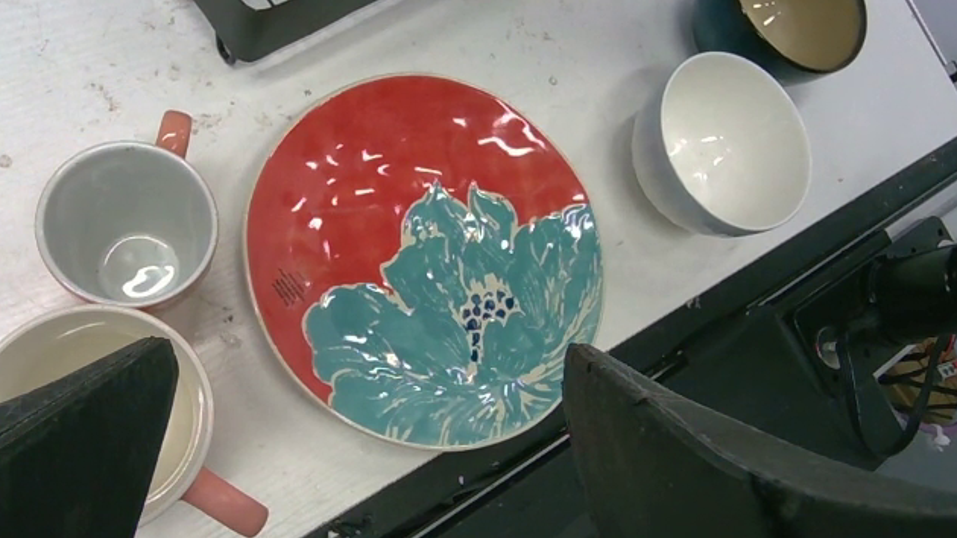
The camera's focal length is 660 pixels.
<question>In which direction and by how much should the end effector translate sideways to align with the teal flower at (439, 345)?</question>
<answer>right by 3.2 centimeters</answer>
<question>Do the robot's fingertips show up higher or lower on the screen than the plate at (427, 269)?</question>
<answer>lower</answer>
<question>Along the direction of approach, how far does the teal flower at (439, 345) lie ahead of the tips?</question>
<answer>12.5 centimeters</answer>
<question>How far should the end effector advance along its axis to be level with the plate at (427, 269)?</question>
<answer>16.3 centimeters</answer>
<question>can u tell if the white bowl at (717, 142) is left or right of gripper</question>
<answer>right</answer>
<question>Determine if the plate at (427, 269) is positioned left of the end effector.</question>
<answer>no</answer>
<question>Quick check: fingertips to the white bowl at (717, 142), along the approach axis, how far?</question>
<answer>27.7 centimeters</answer>
